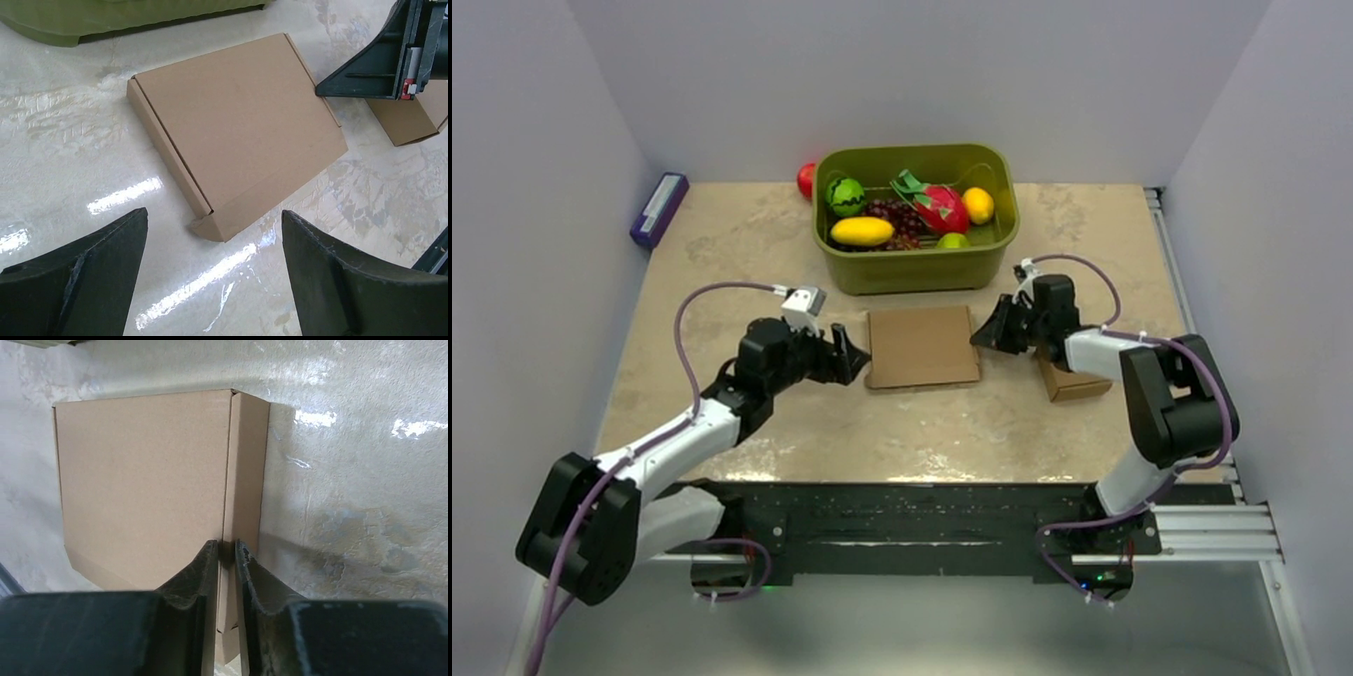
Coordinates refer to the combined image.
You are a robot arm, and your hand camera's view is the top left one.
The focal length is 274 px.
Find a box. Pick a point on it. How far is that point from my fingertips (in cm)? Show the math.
Where the fingertips would meet: pixel (213, 215), depth ≈ 14.8 cm
Box: pixel (238, 126), depth ≈ 25.7 cm
Forward = object depth − fingertip depth = 25.7 − 14.8 = 10.9 cm
Right of the fingertips ≈ 1.7 cm
Down from the fingertips ≈ -6.6 cm
Distance = √(forward² + right² + down²) = √(10.9² + 1.7² + (-6.6)²) = 12.9 cm
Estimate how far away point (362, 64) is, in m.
0.287
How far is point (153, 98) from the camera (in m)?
0.228
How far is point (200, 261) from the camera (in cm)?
24.3
